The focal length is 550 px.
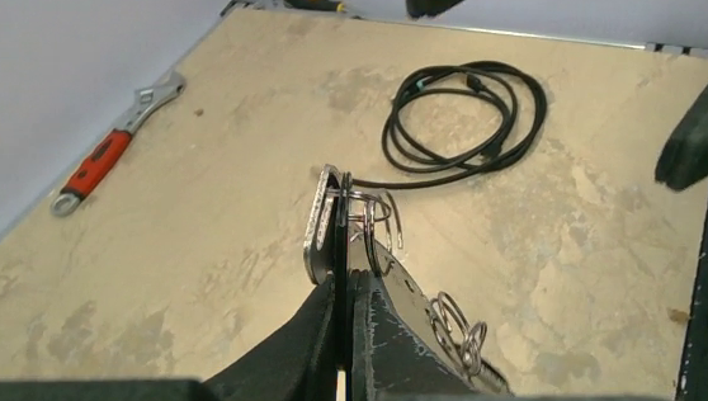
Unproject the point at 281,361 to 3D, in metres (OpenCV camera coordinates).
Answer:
(-0.012, 0.026, 0.089)

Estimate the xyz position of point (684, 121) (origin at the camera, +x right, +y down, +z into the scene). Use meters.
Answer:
(0.053, -0.013, 0.084)

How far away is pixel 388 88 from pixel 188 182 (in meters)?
0.263

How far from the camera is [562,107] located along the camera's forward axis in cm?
57.9

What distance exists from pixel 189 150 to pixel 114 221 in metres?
0.121

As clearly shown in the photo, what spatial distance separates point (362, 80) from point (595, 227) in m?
0.344

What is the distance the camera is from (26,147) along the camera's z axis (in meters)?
0.697

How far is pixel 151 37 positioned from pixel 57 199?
0.940 feet

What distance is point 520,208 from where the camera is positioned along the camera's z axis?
0.508 metres

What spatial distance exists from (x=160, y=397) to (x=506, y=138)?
1.858ft

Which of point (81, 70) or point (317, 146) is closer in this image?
point (317, 146)

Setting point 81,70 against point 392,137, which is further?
point 81,70

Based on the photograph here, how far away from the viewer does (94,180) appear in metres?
0.674

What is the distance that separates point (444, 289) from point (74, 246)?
41.8 cm

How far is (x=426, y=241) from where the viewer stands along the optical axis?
51.2cm

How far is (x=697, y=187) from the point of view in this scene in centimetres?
47.7

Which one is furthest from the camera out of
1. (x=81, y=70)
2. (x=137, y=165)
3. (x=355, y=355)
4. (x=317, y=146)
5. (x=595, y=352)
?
(x=81, y=70)

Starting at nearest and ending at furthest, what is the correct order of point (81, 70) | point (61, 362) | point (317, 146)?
1. point (61, 362)
2. point (317, 146)
3. point (81, 70)

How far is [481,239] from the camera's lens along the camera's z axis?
1.635 feet

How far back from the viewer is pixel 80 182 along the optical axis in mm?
671

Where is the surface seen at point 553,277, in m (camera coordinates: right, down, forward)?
(0.171, 0.065, 0.457)

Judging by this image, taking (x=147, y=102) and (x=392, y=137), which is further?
(x=147, y=102)

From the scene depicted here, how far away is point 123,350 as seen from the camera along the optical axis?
1.697 feet
